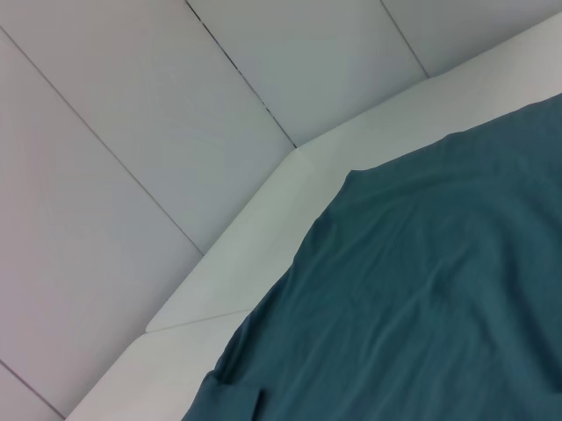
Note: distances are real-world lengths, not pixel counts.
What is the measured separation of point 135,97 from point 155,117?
5.5 cm

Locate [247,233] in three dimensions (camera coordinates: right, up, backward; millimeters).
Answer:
(-73, -40, -1007)

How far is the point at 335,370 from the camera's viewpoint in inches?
18.21

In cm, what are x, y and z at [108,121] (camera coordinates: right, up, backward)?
(-33.7, 17.4, -101.8)

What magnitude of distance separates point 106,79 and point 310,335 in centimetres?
71.9

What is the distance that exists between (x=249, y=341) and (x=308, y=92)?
28.62 inches

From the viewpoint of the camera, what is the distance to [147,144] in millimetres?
1069

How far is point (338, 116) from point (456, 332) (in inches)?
33.82

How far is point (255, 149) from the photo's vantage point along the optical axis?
4.128 ft

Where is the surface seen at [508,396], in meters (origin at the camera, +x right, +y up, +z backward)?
(0.135, -0.111, -0.324)

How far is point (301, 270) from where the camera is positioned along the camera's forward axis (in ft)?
2.22

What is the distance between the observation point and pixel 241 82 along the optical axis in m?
1.26

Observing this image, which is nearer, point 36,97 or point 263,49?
point 36,97

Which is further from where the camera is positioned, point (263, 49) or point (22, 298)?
point (263, 49)

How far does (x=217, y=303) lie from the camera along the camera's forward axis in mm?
805

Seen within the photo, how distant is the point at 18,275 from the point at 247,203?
50.5cm

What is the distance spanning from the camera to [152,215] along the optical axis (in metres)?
1.05

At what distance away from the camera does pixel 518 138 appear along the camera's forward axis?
58.8 cm

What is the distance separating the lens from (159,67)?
111.0 centimetres

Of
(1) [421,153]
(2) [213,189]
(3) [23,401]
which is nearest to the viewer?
(1) [421,153]

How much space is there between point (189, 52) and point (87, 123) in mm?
300

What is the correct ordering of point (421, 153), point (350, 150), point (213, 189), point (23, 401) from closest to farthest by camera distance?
1. point (421, 153)
2. point (23, 401)
3. point (350, 150)
4. point (213, 189)
